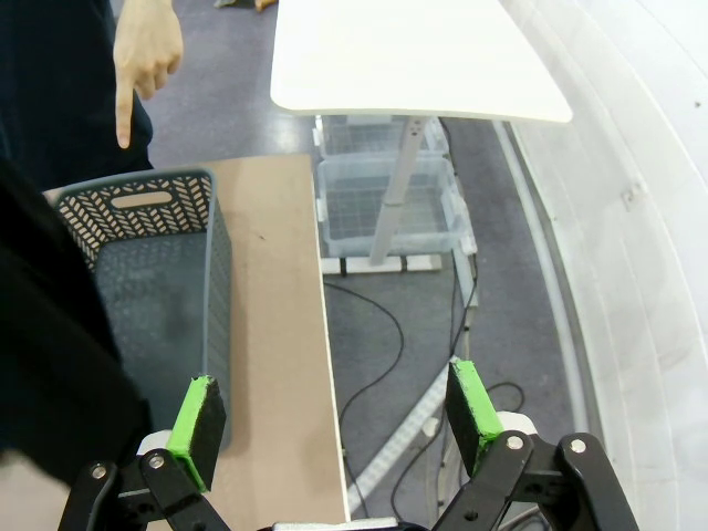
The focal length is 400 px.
### Depth check: which is nearer the camera, pixel column 253, row 315 or pixel column 357, row 211?
A. pixel column 357, row 211
B. pixel column 253, row 315
B. pixel column 253, row 315

### Please tell me the depth of pixel column 375, row 174 as seen from the camera.
A. 157 cm
B. 44 cm
C. 67 cm
D. 102 cm
A. 157 cm

### Give the 3D distance separating pixel column 344, row 401 and pixel column 596, row 21.
A. 159 cm
B. 79 cm
C. 320 cm
A. 159 cm

### Let me know whether pixel column 596, row 21 is farther from the camera than 200 cm.
A. Yes
B. No
B. No

### How far is pixel column 533, row 351 from me, looking through this camera?
A. 51 cm
B. 138 cm
C. 84 cm
B. 138 cm

### What's the depth to pixel column 344, row 401?
A. 18 cm
B. 66 cm
C. 128 cm
D. 34 cm
C. 128 cm

### What's the depth of pixel column 626, row 231 in this frame?
A. 55 cm
B. 108 cm
C. 420 cm
D. 213 cm
B. 108 cm

### Work out how far pixel column 375, row 174 is from pixel column 533, row 351.
A. 92 cm
B. 196 cm
C. 20 cm
D. 43 cm
A. 92 cm

